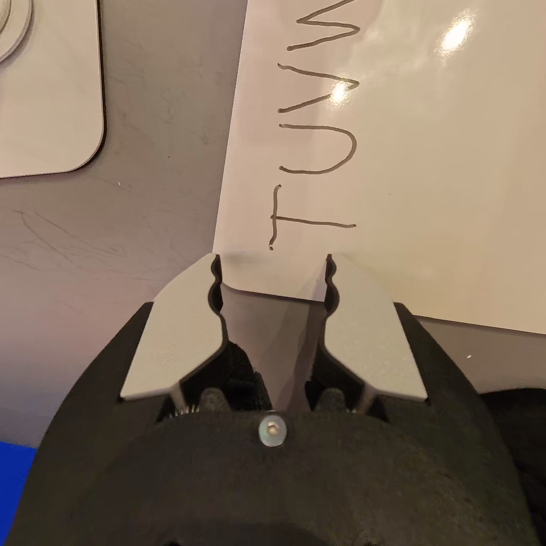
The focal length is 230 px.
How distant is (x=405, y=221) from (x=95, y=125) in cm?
21.3

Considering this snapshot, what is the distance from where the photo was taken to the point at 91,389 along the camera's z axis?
0.060 m

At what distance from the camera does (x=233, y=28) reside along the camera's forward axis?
152 millimetres

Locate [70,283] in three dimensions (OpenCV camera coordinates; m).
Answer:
(-0.137, 0.007, 0.155)

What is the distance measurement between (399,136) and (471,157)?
46 millimetres

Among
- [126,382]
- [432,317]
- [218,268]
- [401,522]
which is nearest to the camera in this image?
[401,522]

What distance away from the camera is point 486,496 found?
0.043 m

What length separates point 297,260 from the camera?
14.7 centimetres

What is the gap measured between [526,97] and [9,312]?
1.185ft

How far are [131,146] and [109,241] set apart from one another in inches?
2.58

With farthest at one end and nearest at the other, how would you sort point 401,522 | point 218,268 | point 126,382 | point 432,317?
point 432,317, point 218,268, point 126,382, point 401,522

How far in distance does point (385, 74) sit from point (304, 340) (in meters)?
0.176

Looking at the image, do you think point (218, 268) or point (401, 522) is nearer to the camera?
point (401, 522)

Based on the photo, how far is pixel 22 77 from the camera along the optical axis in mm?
156

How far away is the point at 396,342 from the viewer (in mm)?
73

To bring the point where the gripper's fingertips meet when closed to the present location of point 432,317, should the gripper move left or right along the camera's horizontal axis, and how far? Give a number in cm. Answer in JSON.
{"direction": "right", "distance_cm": 9.8}

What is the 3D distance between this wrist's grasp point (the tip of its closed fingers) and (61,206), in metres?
0.150

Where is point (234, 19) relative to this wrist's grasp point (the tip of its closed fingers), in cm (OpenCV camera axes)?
(-2.6, -15.8, 0.9)

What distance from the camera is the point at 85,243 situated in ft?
0.510

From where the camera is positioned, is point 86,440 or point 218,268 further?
point 218,268

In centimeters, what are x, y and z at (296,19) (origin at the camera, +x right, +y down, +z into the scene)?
(1.5, -16.5, 14.9)

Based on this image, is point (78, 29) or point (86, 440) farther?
point (78, 29)

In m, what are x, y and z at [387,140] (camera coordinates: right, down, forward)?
(0.072, -0.083, 0.145)

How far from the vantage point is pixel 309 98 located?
14.8cm

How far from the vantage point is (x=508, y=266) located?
0.139 metres

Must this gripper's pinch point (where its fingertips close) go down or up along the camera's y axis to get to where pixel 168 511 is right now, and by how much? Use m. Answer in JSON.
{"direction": "down", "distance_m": 0.051}

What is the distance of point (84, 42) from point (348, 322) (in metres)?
0.243
